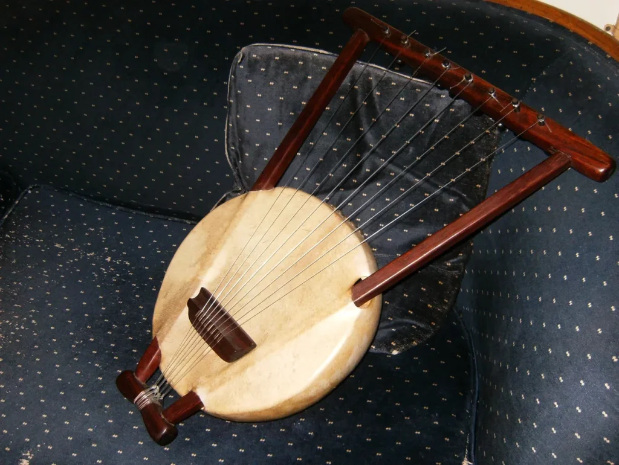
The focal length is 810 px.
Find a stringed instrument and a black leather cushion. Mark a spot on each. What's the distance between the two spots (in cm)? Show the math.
Stringed instrument: pixel (313, 260), depth: about 113.4 cm
Black leather cushion: pixel (372, 174), depth: about 119.8 cm
Gap across the image: about 15.2 cm
Depth gap = 119.8 - 113.4 = 6.4 cm
Total distance = sqrt(gap across the image^2 + depth gap^2) = sqrt(15.2^2 + 6.4^2) = 16.5 cm
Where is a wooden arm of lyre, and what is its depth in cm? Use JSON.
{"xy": [460, 229], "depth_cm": 102.3}
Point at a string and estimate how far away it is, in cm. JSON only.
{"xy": [382, 229], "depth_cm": 113.8}
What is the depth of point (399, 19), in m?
1.25
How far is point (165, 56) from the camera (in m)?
1.37
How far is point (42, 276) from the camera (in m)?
1.42
